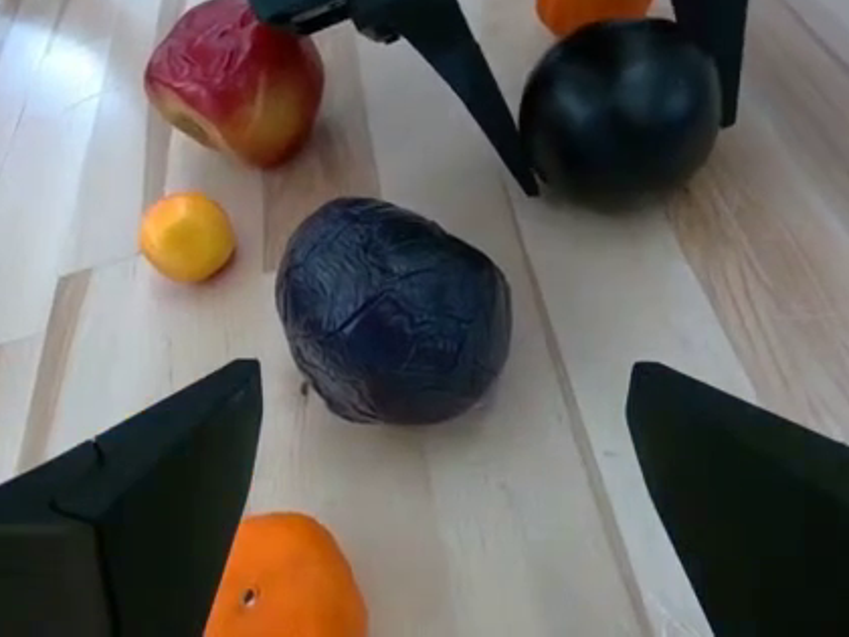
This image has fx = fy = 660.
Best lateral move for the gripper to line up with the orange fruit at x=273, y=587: left.
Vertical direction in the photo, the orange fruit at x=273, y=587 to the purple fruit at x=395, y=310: up.
